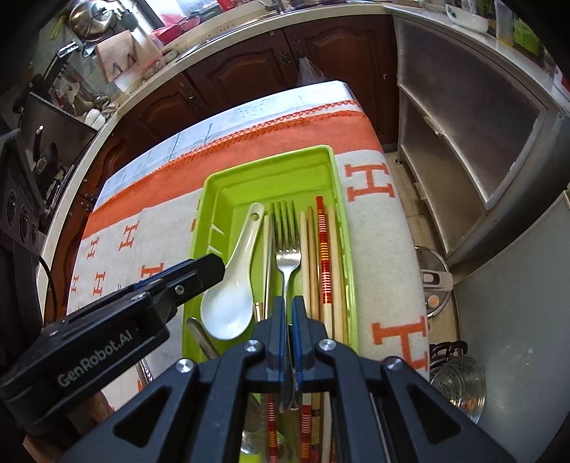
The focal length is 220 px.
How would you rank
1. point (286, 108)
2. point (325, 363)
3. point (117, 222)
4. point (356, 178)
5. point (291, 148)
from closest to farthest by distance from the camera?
point (325, 363) → point (356, 178) → point (291, 148) → point (286, 108) → point (117, 222)

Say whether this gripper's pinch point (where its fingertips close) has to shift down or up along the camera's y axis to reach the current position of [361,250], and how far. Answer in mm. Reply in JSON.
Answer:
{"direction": "up", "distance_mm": 32}

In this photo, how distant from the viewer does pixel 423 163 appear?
0.660 meters

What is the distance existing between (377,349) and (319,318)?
0.162ft

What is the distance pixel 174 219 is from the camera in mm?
255

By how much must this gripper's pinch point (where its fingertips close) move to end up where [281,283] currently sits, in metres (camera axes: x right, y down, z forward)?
(-0.004, -0.006, 0.042)

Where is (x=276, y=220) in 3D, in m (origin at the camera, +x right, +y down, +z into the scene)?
(-0.008, -0.022, 0.192)

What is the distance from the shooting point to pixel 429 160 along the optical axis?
0.606 m

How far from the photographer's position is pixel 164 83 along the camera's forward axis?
21.09 inches

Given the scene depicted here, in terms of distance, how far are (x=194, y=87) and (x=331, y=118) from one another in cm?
66.6

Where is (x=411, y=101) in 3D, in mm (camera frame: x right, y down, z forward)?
(426, -489, 527)

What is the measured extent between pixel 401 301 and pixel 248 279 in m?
0.122

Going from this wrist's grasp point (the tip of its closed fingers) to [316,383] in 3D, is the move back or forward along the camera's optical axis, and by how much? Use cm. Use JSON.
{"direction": "back", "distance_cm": 6.3}

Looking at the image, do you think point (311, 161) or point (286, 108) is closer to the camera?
point (311, 161)

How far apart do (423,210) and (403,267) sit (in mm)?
822

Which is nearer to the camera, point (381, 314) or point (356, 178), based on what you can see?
point (381, 314)

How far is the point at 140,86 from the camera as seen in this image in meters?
0.639

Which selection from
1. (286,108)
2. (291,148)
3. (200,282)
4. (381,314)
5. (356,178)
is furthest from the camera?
(286,108)

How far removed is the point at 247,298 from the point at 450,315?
768 mm

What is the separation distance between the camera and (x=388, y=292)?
0.486 ft

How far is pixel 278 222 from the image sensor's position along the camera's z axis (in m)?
0.190

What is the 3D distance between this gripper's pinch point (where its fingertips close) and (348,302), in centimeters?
3.7

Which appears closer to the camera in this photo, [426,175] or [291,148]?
[291,148]

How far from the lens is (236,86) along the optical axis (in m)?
0.626

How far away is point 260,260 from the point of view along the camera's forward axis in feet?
0.612

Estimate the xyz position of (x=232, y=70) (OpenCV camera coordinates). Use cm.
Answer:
(-18.4, -60.9, 56.1)

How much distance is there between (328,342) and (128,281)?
0.291 m
